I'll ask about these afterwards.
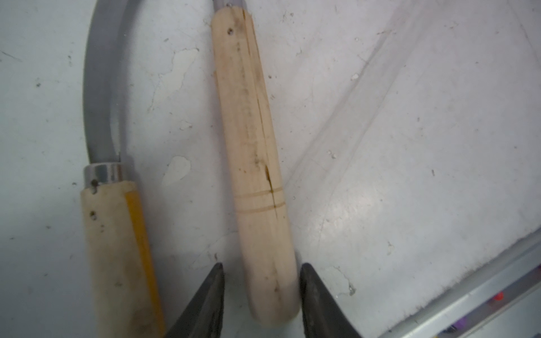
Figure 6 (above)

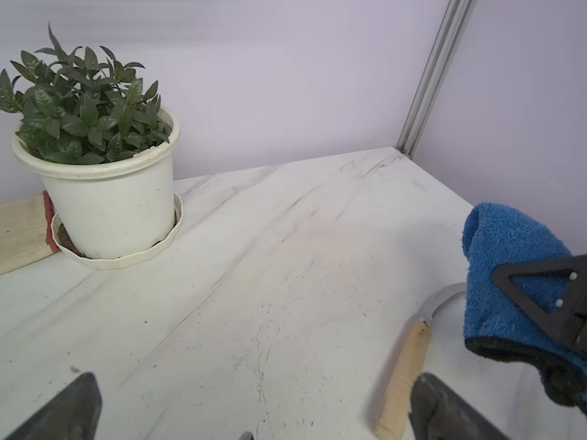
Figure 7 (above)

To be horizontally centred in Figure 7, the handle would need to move left.
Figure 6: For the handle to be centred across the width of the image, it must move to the right.
